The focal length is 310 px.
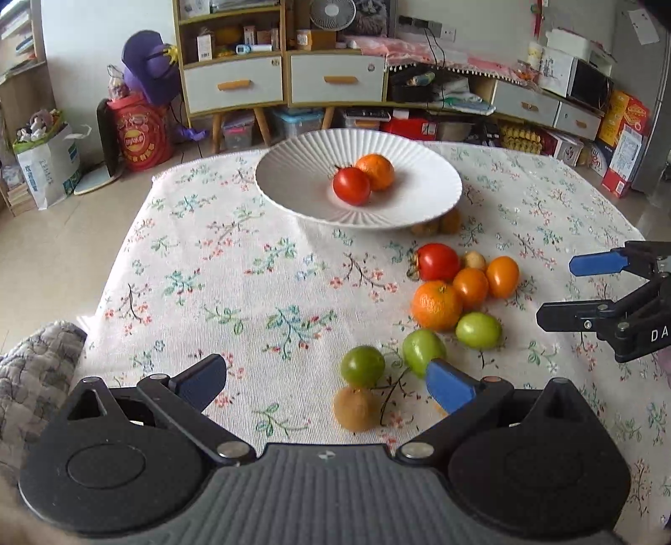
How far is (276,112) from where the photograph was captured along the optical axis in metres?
1.119

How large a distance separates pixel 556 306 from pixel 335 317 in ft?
0.499

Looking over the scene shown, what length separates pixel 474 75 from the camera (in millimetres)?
1066

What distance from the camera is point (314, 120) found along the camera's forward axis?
113.3 cm

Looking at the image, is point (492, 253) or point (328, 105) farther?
point (328, 105)

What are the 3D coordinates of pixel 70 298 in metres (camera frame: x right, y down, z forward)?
(-0.714, 0.033, 0.655)

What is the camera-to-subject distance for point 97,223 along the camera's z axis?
86.8 centimetres

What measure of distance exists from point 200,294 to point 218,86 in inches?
40.40

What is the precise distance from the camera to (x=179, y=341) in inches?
8.16

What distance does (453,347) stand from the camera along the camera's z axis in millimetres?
207

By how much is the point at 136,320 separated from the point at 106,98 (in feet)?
4.285

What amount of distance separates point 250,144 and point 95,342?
3.808ft

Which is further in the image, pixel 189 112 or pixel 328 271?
pixel 189 112

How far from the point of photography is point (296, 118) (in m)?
1.113

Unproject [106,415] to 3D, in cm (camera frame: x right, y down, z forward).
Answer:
(-5.8, 3.4, 6.2)

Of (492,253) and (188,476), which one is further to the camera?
(492,253)

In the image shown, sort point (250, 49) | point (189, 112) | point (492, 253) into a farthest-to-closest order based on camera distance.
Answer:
point (189, 112)
point (250, 49)
point (492, 253)

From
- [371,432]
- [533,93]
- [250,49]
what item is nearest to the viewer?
[371,432]

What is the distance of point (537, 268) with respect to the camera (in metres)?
0.263

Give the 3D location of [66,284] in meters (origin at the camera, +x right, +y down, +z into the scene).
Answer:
(-0.768, -0.006, 0.687)

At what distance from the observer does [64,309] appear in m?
0.629

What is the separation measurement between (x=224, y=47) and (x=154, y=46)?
11.42 inches

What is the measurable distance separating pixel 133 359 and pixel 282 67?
3.619 feet
